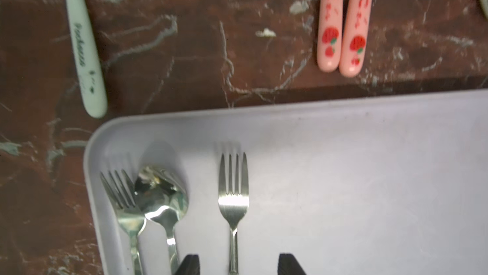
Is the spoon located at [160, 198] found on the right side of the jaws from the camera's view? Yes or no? No
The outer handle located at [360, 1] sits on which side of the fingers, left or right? Right
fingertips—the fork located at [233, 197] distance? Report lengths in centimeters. 7.7 cm
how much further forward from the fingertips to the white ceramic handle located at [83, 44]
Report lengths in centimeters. 9.1 cm
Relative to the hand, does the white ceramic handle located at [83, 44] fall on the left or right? Left
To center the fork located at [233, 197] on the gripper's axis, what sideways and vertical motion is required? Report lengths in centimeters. 0.4 cm left, 2.8 cm down
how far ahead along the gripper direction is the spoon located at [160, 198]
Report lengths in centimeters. 6.0 cm
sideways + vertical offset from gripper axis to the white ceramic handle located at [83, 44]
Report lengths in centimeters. 10.0 cm left, 7.4 cm up
